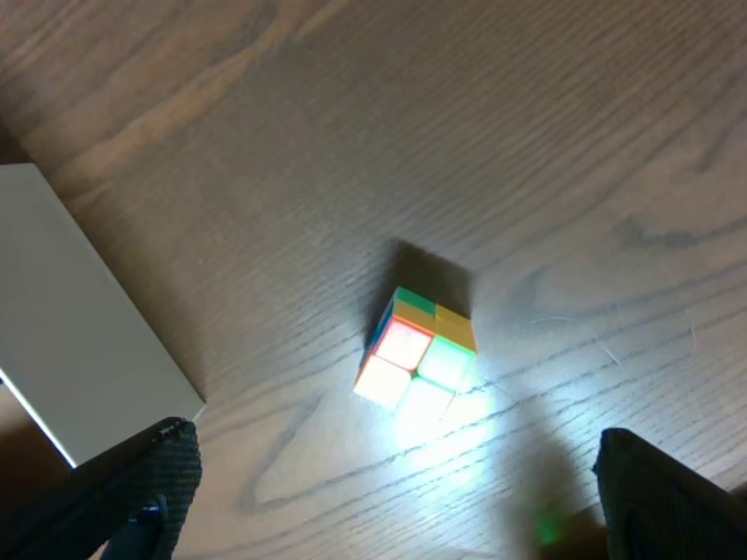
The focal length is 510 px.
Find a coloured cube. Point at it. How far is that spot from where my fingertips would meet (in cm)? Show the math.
Where the fingertips would meet: at (392, 463), depth: about 9.5 cm
Coloured cube: at (417, 363), depth: about 26.4 cm
Ahead = object depth - fingertip depth = 26.4 - 9.5 = 16.9 cm
Right of the fingertips: about 1.3 cm
Down from the fingertips: about 1.0 cm
Straight-line distance = sqrt(ahead^2 + right^2 + down^2) = sqrt(16.9^2 + 1.3^2 + 1.0^2) = 17.0 cm
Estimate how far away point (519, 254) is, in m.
0.295
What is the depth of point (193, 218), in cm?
30.3
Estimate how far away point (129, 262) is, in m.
0.314
